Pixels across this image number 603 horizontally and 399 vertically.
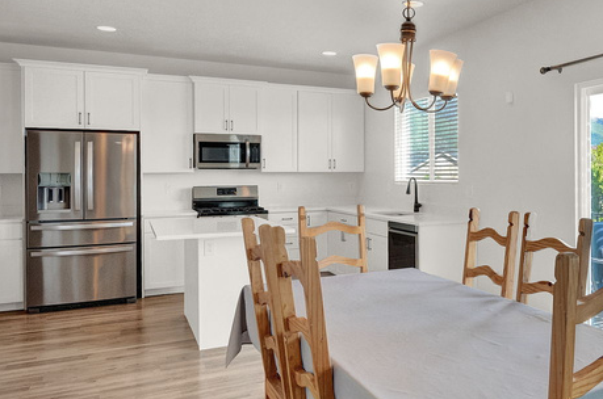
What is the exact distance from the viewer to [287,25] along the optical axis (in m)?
5.28

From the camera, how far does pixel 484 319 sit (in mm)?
2072

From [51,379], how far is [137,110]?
3.09 meters

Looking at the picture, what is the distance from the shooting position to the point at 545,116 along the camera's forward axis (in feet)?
12.9

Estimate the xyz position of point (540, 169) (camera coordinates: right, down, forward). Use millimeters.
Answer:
(1745, -216, 3985)

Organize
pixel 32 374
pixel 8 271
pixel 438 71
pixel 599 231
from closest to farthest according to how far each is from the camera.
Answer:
pixel 438 71, pixel 599 231, pixel 32 374, pixel 8 271

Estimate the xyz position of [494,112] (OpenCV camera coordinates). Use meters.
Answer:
(1.58, -0.72, 4.55)

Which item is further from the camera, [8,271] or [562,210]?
[8,271]

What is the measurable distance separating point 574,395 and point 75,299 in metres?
5.83

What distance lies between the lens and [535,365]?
5.16 ft

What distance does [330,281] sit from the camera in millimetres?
2901

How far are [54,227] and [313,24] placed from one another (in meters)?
3.15

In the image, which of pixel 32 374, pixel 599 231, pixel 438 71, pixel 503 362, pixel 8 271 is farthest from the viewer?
pixel 8 271

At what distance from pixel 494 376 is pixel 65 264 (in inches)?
216

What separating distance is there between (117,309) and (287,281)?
480 centimetres

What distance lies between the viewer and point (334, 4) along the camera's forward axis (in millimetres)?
4567

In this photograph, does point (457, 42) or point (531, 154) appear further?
point (457, 42)

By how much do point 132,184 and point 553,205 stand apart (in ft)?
14.2

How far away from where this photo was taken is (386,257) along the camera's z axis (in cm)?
527

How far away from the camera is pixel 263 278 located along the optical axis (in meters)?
2.53

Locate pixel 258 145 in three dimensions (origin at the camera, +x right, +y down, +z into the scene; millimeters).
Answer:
(-417, -632, 7051)

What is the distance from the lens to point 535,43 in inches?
159

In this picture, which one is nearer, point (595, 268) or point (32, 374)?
point (595, 268)
